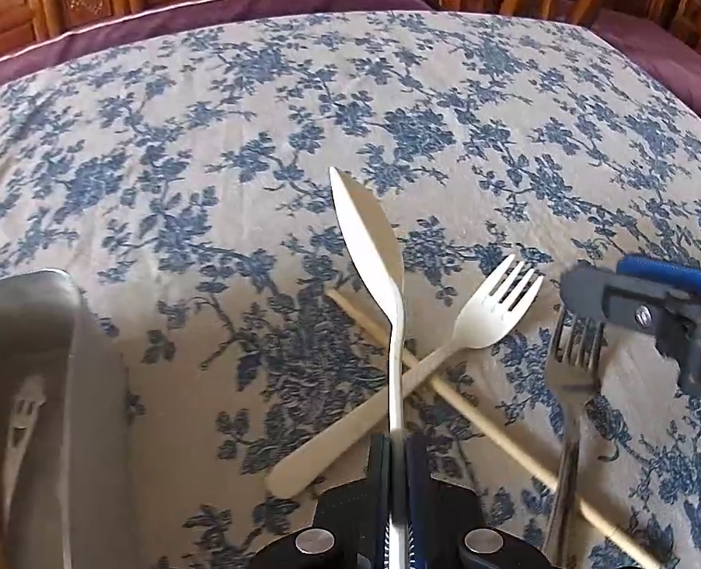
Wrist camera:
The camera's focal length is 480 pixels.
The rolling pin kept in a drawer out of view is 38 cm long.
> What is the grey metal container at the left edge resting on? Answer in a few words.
A blue-flowered tablecloth
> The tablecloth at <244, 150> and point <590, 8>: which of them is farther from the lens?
point <590, 8>
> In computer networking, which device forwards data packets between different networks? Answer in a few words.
A router
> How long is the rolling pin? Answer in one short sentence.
The rolling pin is 38 cm long.
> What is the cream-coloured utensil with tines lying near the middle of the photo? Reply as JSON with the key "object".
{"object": "fork"}
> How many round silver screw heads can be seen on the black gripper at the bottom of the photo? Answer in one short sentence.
There are two round silver screw heads.
